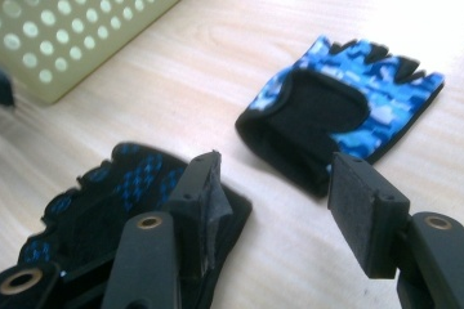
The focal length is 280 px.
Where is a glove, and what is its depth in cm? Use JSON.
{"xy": [342, 103], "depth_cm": 17.3}
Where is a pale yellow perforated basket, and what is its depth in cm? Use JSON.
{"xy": [49, 37], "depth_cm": 21.1}
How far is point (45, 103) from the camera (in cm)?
23.9
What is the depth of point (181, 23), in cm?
27.2
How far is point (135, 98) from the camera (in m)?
0.22
